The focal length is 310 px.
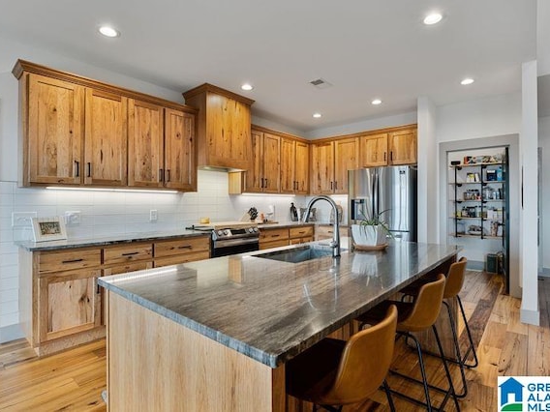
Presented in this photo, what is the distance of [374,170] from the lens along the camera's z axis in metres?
4.55

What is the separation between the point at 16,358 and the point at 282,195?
3967mm

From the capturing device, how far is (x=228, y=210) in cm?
455

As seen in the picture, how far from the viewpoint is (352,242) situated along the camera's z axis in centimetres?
249

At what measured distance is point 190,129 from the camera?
3.75 metres

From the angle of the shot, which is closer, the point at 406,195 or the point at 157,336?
the point at 157,336

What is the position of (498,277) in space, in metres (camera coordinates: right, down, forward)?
(3.55, 1.13, 4.88)

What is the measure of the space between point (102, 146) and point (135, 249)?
3.43ft

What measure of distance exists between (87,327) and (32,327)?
38cm

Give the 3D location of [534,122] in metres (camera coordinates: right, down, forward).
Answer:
(2.58, -0.83, 3.04)

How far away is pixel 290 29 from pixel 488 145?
3304 millimetres

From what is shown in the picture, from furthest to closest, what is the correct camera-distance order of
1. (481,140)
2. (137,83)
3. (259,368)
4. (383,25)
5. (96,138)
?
(481,140), (137,83), (96,138), (383,25), (259,368)

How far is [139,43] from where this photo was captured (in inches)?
109

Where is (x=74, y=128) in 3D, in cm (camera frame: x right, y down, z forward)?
(-182, -71, 286)

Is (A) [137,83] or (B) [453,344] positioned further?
(A) [137,83]

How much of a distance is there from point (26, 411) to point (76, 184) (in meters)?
1.78

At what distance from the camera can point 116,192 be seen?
3.39m

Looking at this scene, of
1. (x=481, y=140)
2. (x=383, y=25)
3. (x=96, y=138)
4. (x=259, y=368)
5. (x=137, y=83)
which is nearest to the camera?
(x=259, y=368)

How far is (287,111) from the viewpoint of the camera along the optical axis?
4.81 m

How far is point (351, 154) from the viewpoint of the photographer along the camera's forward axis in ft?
17.0

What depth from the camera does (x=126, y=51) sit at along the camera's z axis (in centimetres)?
293

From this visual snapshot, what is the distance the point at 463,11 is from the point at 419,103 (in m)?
2.01

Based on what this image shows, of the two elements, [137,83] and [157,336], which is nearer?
[157,336]
